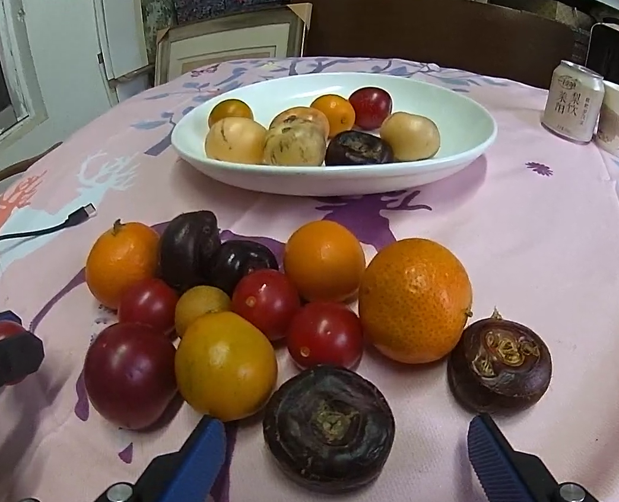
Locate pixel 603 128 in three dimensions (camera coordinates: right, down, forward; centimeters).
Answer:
(33.5, -17.0, 31.4)

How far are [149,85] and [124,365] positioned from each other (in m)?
1.614

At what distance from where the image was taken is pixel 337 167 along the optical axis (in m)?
0.186

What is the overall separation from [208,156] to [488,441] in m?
0.223

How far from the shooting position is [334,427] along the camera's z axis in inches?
4.00

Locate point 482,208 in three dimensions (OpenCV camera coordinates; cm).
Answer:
(11.0, -3.1, 21.8)

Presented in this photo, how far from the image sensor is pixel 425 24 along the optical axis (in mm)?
930

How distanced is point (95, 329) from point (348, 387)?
13.8 centimetres

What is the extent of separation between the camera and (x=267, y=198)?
23.5cm

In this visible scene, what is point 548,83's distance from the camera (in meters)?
0.856

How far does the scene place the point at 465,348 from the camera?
0.121m

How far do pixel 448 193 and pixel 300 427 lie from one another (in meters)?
0.185

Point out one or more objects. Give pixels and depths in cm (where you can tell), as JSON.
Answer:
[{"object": "drink can", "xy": [575, 102], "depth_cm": 30.2}, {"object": "tomato", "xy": [2, 331]}, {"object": "dark water chestnut", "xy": [328, 428]}]

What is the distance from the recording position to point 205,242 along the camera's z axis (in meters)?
0.160

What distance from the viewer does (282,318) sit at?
135mm

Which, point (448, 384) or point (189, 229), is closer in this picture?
point (448, 384)

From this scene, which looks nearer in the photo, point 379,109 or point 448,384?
point 448,384
